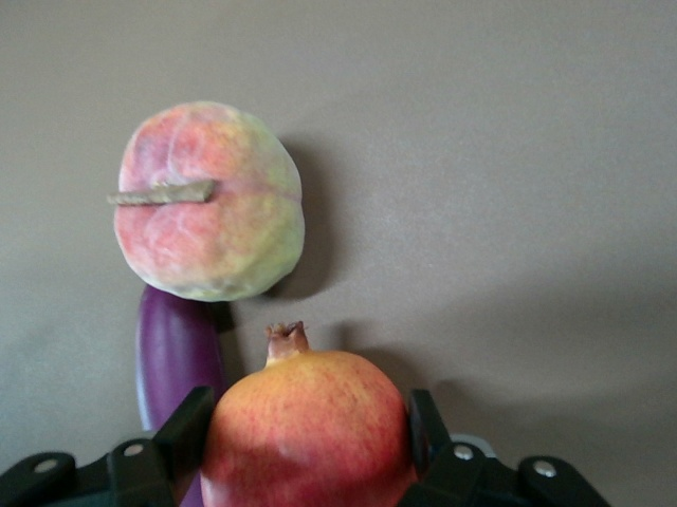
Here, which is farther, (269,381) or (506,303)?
(506,303)

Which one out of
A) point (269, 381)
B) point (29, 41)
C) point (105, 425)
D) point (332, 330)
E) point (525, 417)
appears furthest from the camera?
point (29, 41)

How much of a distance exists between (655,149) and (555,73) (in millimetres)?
46

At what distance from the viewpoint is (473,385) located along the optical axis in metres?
0.17

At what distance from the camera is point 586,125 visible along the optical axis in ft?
0.51

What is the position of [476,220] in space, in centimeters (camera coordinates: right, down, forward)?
(5.6, -1.4, 16.8)

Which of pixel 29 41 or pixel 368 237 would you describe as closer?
pixel 368 237

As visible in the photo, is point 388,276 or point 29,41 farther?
point 29,41

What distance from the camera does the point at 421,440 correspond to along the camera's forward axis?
0.407ft

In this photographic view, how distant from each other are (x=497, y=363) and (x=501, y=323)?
0.02 meters

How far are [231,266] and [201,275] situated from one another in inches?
0.43

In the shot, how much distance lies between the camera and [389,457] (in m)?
0.13

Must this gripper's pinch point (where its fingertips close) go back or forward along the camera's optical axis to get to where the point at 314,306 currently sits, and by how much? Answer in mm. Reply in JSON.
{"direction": "forward", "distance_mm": 30}

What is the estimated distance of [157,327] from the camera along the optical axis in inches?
7.46

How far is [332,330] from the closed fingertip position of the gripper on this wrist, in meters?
0.04

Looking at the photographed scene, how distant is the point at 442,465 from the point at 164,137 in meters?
0.14

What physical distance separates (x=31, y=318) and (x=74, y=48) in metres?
0.18

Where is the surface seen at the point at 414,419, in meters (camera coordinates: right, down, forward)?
(0.024, 0.054, 0.134)

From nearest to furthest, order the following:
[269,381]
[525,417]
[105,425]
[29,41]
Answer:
[269,381] < [525,417] < [105,425] < [29,41]

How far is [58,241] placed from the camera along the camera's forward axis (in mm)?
259

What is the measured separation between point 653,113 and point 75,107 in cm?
30.3

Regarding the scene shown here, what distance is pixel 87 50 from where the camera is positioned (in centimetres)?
25.2

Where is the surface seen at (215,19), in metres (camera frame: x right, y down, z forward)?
(-0.068, -0.127, 0.218)

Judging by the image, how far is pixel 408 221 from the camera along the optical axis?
0.18 metres

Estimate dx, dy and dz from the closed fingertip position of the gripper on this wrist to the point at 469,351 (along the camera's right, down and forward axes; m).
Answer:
(0.063, -0.020, 0.004)

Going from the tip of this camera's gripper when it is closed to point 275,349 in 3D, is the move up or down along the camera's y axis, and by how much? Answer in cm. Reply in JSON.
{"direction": "up", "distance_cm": 2.5}

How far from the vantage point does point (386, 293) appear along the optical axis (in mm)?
182
